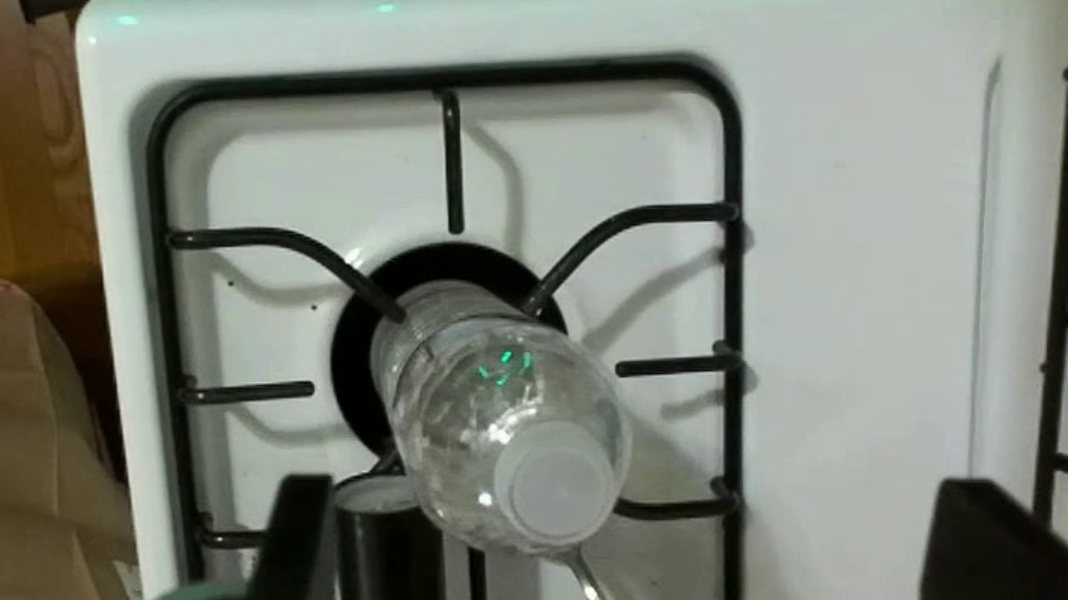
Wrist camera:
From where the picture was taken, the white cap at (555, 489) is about 26.2 centimeters away.
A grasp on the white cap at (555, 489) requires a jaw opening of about 2.9 centimeters.
